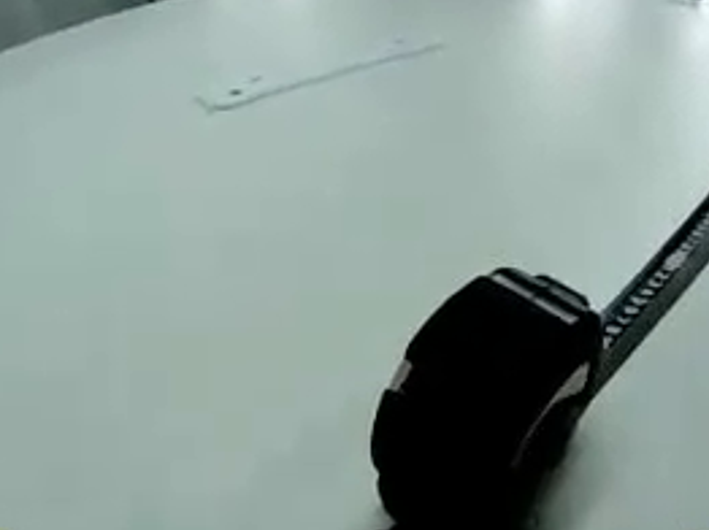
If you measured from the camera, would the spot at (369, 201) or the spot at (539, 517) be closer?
spot at (539, 517)
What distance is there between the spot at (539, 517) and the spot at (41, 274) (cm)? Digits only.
31.3
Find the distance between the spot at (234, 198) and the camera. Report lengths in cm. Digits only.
39.2
